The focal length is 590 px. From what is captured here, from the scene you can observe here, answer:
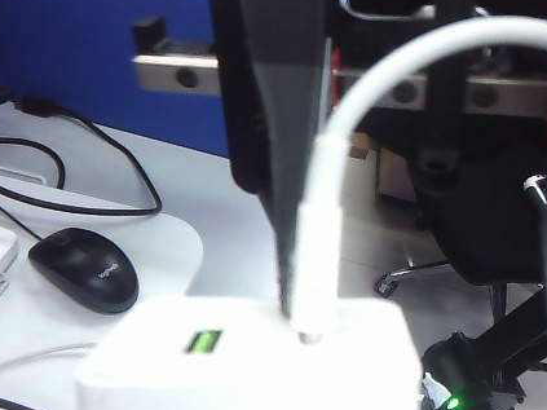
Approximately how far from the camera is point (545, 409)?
1520 millimetres

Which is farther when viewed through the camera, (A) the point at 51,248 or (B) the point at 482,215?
(B) the point at 482,215

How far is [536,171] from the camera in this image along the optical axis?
1.547 m

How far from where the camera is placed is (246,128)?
160mm

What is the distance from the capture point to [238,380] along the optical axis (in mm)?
75

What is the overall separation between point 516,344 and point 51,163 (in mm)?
568

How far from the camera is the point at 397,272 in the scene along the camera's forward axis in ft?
5.562

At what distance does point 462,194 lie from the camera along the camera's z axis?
4.619 ft

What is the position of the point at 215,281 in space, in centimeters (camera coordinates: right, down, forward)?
(-6.5, 8.6, 66.9)

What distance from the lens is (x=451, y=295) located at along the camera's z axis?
5.805 feet

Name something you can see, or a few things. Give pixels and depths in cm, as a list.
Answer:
- black mouse (85, 268): 54.8 cm

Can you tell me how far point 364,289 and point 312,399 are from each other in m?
1.659

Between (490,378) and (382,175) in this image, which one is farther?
(382,175)

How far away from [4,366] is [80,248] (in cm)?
11.7

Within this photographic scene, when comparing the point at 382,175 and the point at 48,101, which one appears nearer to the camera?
the point at 48,101

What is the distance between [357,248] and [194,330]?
1753 millimetres

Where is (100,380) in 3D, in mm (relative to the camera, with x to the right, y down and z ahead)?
(-22, 23, 77)

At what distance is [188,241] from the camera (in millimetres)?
639
